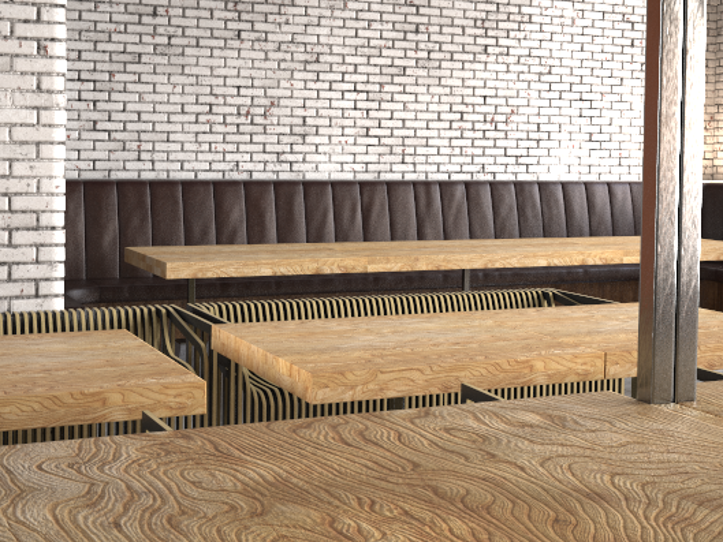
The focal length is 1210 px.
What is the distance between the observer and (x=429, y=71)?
31.1 feet

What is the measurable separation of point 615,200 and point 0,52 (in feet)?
19.8

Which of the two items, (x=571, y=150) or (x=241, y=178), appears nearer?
(x=241, y=178)

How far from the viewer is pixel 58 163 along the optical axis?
195 inches

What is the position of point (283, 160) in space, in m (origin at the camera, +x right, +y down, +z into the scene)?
(-0.58, -0.83, 9.08)

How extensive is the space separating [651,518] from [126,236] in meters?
7.17

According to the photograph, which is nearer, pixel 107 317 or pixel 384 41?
pixel 107 317

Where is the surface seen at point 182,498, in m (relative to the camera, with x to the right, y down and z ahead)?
(-0.18, 0.24, 1.29)

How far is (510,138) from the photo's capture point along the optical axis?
9834mm

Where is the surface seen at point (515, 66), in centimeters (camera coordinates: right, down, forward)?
(126, -168, 979)

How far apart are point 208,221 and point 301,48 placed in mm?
1603

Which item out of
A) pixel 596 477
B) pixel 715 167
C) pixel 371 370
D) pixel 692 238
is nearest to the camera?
pixel 596 477

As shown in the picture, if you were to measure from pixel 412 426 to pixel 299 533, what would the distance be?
45 centimetres

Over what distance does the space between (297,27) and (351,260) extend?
8.92 feet

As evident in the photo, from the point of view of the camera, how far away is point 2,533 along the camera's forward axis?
1183 mm

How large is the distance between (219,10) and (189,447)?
25.0 feet

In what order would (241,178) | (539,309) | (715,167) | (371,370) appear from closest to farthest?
(371,370), (539,309), (241,178), (715,167)

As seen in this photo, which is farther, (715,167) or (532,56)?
(715,167)

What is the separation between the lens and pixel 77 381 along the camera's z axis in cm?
335

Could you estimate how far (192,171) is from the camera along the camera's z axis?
883cm

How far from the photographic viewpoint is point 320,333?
4199mm

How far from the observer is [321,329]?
14.1 ft

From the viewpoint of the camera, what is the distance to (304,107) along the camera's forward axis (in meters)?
9.11
